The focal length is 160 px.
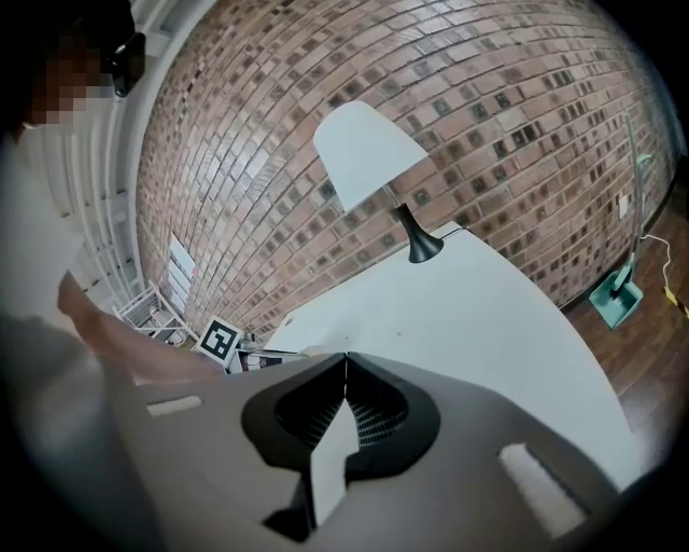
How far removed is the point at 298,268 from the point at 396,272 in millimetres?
400

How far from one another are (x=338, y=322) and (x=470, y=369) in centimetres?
31.3

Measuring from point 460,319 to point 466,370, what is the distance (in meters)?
0.07

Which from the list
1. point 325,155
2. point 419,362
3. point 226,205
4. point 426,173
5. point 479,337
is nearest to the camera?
point 479,337

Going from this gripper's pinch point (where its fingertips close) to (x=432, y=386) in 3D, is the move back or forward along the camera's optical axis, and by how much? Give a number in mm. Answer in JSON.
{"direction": "back", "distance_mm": 45}

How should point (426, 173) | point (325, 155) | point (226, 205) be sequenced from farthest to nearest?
point (226, 205) → point (426, 173) → point (325, 155)

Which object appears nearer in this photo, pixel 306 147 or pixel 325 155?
pixel 325 155

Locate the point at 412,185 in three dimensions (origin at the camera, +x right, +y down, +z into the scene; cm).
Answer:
(18.8, -25.0, 40.6)

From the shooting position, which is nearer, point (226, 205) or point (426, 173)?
point (426, 173)

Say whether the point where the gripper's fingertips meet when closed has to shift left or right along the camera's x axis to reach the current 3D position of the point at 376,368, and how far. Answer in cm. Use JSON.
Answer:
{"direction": "right", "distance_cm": 2.4}

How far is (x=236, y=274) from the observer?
76.6 centimetres

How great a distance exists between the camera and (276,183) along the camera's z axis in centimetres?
48.8

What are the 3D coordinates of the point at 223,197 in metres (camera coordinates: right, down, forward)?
(-0.522, -0.327, 0.557)

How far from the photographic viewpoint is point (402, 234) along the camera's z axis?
0.48 meters

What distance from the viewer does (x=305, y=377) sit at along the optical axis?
0.07 m

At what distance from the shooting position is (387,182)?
0.24 metres

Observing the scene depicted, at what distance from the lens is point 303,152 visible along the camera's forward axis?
42.1cm

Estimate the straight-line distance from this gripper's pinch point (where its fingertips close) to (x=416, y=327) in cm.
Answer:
17.4

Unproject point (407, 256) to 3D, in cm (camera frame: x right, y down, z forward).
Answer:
(17.4, -5.2, 44.2)

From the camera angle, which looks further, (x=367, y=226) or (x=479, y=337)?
(x=367, y=226)

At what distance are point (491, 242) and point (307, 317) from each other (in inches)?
26.81

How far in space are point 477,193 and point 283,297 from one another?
85.8 centimetres

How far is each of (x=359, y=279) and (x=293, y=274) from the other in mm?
294

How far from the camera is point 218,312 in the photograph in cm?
105.5

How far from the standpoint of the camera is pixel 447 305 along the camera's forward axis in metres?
0.22

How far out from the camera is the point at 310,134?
0.39 metres

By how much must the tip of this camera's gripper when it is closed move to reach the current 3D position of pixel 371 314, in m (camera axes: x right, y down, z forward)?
(0.063, 0.033, 0.235)
